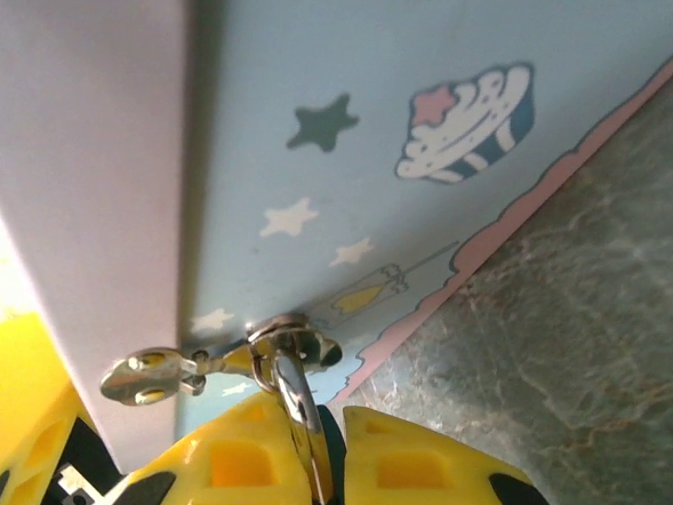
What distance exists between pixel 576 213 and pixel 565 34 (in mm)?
33

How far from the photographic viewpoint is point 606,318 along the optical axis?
0.07m

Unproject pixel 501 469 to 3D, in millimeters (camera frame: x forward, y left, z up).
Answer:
(65, -24, -32)

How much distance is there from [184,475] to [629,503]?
0.07 meters

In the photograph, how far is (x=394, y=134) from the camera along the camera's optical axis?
1.97 inches

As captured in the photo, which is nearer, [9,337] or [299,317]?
[299,317]

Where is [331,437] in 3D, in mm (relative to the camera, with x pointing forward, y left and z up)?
(81, 1, -34)

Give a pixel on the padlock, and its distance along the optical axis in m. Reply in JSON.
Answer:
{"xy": [296, 392], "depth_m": 0.074}

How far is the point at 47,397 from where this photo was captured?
3.84 inches

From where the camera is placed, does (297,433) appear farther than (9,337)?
No

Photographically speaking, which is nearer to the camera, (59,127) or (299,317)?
(59,127)

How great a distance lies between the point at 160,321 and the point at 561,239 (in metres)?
0.06

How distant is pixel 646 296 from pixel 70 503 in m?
0.21

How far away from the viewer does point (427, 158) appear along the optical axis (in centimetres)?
5.6

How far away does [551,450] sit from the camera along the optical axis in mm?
80

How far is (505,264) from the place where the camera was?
8.4 centimetres

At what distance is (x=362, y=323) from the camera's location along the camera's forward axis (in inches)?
3.81

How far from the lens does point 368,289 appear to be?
8.3cm
